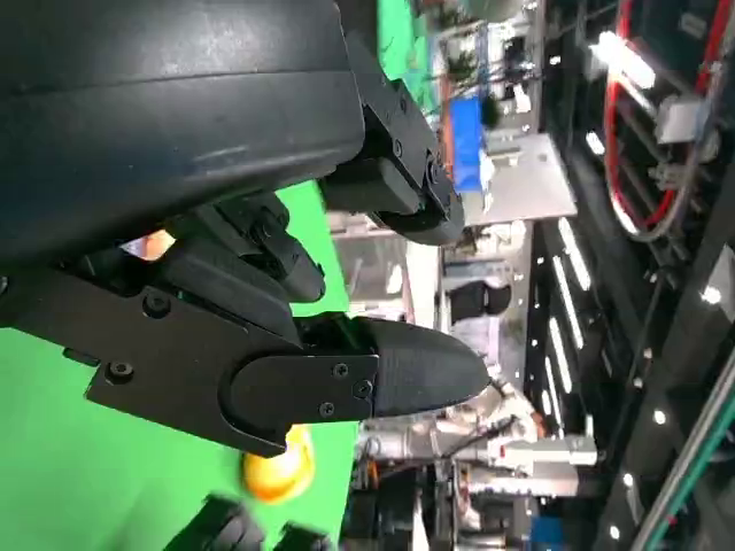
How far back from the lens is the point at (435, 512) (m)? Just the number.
3.06
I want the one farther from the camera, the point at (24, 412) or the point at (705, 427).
point at (705, 427)
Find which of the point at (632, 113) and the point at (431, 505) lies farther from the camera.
point at (632, 113)
